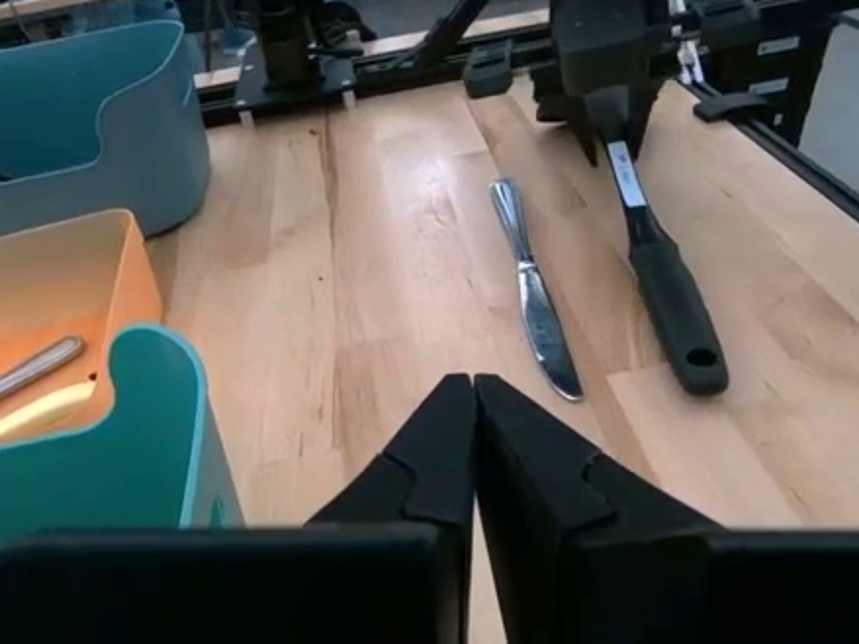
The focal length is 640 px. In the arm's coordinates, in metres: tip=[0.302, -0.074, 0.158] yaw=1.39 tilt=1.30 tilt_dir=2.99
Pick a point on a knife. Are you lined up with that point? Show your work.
Knife: pixel (542, 327)
Spot straight below the gripper: below the picture
Offset right in the picture: about 0.044 m
Offset up in the picture: about 0.210 m
Picture right, in the arm's axes = (cos(yaw), sin(yaw)) = (cos(1.39), sin(1.39)) = (0.180, 0.984)
Picture up, in the arm's axes = (-sin(yaw), cos(yaw)) = (-0.984, 0.180)
Move = offset right * picture right + offset up * picture up = 0.044 * (0.180, 0.984) + 0.210 * (-0.984, 0.180) = (-0.199, 0.081) m
Goal = tip + move = (0.302, -0.074) + (-0.199, 0.081) = (0.103, 0.007) m
Length of the move = sqrt((-0.199)^2 + 0.081^2) = 0.215 m
Lined up (within 0.02 m)? 0.215 >= 0.02, so no
